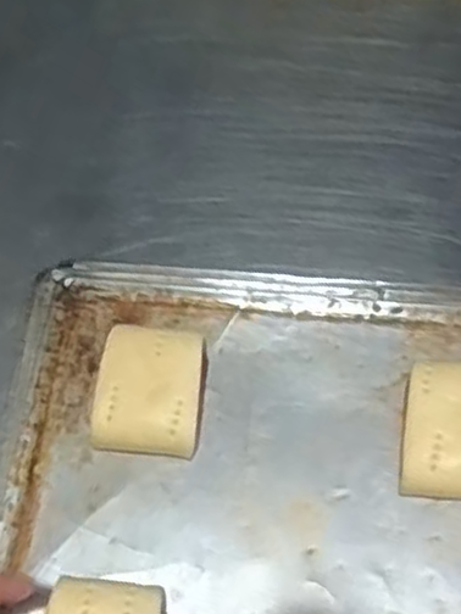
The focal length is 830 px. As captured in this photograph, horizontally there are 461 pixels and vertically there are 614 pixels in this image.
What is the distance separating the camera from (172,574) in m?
0.462

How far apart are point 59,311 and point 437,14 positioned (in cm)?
39.8

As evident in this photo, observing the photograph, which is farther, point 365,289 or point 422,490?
point 365,289

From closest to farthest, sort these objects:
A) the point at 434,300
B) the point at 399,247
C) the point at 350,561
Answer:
the point at 350,561
the point at 434,300
the point at 399,247

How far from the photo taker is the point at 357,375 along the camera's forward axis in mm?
506

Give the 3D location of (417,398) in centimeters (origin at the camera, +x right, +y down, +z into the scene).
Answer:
(10.7, 5.3, 47.4)

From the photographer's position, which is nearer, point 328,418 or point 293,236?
point 328,418

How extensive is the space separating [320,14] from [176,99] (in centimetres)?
14.7

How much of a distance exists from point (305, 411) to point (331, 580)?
99 millimetres

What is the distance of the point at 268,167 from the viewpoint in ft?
2.056

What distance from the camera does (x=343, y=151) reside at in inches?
24.81

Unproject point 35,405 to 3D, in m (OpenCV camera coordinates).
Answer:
(-0.119, 0.060, 0.509)

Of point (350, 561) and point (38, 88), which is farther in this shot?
point (38, 88)

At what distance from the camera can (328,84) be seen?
65.4cm

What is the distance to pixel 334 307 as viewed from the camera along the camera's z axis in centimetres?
52.8

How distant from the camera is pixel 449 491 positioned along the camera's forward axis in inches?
17.99

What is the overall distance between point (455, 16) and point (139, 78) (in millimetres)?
263

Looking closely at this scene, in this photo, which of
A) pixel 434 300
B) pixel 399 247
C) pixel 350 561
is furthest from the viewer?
pixel 399 247

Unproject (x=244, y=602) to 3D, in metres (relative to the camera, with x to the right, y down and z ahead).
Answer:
(0.008, 0.163, 0.454)

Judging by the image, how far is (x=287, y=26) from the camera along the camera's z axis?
0.681m

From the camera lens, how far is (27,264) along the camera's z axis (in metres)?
0.598

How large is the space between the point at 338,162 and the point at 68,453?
0.967ft

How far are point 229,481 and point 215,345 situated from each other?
0.088 meters
